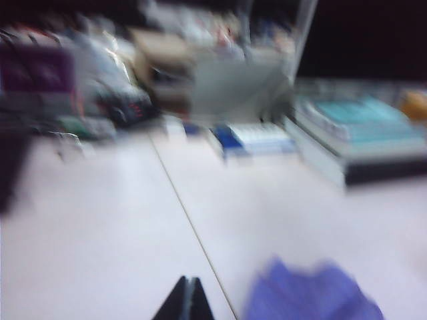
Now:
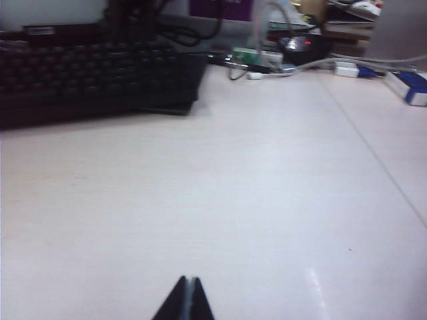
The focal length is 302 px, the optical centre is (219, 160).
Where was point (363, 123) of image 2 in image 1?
[183, 184]
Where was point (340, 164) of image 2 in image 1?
[160, 235]
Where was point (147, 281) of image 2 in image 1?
out of view
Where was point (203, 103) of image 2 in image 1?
[24, 192]
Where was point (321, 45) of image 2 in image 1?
[148, 107]
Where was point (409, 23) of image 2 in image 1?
[216, 86]
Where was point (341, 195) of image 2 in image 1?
[158, 270]
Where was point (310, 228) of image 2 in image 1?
[127, 316]
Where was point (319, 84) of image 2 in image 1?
[149, 146]
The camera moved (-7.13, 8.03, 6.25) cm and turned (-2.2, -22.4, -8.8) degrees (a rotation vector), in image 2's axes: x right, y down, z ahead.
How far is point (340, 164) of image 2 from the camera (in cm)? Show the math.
In image 1: (160, 235)
Lens distortion: small
Corrected for the turn = (160, 235) rotated by (2.2, 22.4, 8.8) degrees = (269, 222)
Shift in x = 269 − 340 = -71 px
Pixels from centre = 269 − 219 = 50 px
Depth = (focal length × move right − pixels from centre × move ahead) ÷ shift = (302 × (-7.13) − 50 × 6.25) ÷ (-71) = (-2153.26 − 312.5) ÷ (-71) = -2465.76 ÷ (-71) = 34.7 cm
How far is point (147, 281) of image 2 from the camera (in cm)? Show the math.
In image 1: out of view, so can't triangulate
Depth ≈ 22.1 cm
